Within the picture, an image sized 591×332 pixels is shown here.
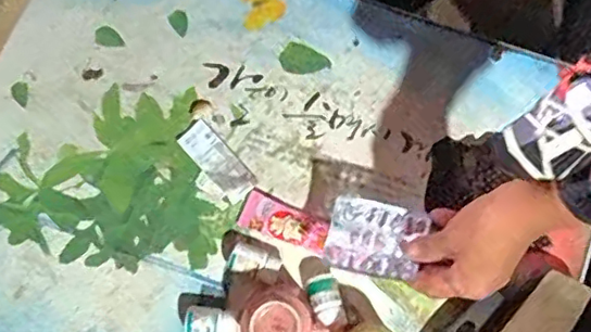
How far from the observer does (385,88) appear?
0.602 m

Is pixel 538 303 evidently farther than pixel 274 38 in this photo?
No

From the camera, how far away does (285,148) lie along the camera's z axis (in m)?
0.596

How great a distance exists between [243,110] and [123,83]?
0.121 m

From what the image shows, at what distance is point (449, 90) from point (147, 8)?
308 millimetres

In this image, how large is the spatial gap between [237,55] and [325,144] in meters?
0.124

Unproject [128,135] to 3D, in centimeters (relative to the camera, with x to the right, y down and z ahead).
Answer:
(-16.0, -3.0, 60.0)

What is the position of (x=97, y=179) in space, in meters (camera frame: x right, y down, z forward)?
(-0.188, 0.013, 0.593)

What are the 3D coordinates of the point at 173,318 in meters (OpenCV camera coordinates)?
(-0.112, 0.140, 0.572)

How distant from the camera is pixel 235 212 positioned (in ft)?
1.900

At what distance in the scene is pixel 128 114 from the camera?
0.602m

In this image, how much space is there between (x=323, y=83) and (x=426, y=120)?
106mm

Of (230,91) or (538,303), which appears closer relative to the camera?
(538,303)

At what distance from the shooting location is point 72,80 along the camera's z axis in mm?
605

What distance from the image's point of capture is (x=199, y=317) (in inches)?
21.38

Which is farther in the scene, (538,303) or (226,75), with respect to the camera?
(226,75)

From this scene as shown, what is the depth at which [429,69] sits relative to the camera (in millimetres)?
605

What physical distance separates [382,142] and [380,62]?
3.15 inches

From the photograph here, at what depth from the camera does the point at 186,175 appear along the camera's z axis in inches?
23.24

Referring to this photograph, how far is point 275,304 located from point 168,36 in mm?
286

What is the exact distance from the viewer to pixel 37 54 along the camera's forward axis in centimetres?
60.8
